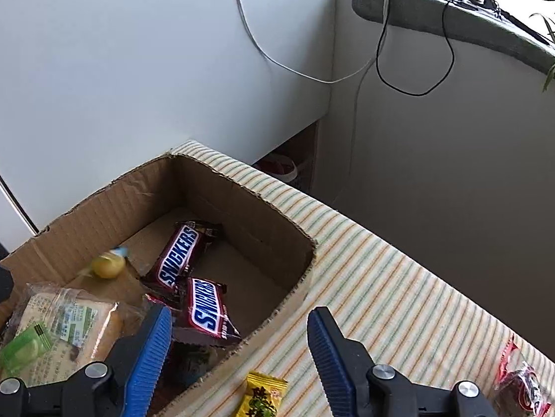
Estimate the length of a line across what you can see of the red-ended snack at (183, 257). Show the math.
Real size ≈ 2.7 cm
Edges: (167, 244), (193, 265)
Size in pixels = √((193 − 167)² + (265 − 244)²) = 33 px
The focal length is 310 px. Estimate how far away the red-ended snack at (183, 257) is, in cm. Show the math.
Distance from the camera = focal length × real size / size in pixels = 310 × 2.7 / 33 = 25.4 cm
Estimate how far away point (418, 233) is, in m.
0.624
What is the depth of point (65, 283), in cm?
24.8
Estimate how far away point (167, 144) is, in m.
0.383
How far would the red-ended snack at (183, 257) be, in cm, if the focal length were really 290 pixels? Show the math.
Distance from the camera = focal length × real size / size in pixels = 290 × 2.7 / 33 = 23.7 cm
